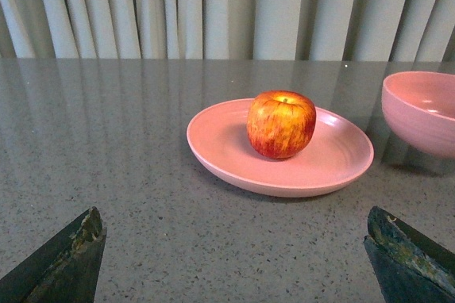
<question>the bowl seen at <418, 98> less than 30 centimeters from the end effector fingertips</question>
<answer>no</answer>
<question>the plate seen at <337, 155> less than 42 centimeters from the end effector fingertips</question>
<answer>yes</answer>
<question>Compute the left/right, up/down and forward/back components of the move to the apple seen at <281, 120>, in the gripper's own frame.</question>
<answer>right by 6.8 centimeters, down by 6.0 centimeters, forward by 19.4 centimeters</answer>
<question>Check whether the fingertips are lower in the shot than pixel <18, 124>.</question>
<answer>yes</answer>
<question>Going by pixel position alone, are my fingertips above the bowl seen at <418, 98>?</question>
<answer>no</answer>
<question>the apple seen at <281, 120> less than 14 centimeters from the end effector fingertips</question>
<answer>no</answer>
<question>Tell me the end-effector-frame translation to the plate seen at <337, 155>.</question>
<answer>right by 13.8 centimeters, down by 11.0 centimeters, forward by 21.0 centimeters</answer>
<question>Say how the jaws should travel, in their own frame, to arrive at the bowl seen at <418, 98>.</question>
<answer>right by 25.8 centimeters, down by 7.4 centimeters, forward by 28.3 centimeters</answer>
